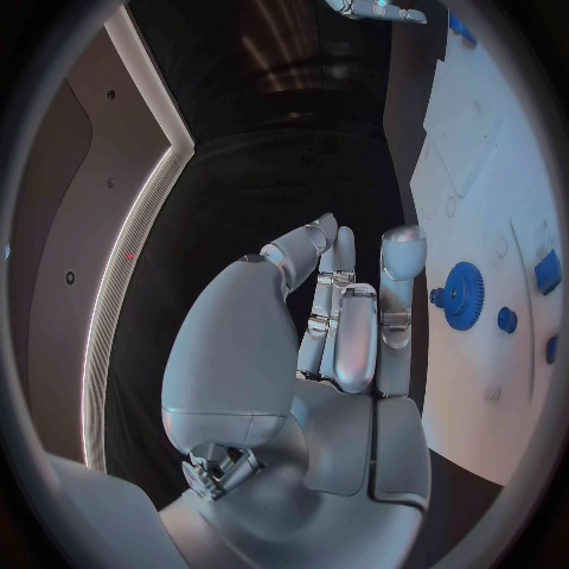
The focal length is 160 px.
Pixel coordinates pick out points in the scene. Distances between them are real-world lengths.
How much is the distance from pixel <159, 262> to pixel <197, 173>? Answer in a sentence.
The Euclidean distance from pixel <159, 262> to pixel <197, 173> measures 655 millimetres.

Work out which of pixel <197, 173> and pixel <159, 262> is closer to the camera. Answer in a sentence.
In the comparison between pixel <197, 173> and pixel <159, 262>, the closer to the camera is pixel <159, 262>.

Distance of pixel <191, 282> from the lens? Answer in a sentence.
Measured from the camera, pixel <191, 282> is 756 millimetres away.

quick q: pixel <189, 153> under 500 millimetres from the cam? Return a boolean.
False

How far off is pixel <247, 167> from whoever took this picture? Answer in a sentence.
The distance between the lens and pixel <247, 167> is 918 millimetres.

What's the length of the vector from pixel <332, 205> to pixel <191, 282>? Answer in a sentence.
In the real scene, pixel <332, 205> and pixel <191, 282> are separated by 766 millimetres, point to point.

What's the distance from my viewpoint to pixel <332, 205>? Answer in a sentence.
As far as I can tell, pixel <332, 205> is 687 millimetres from the camera.

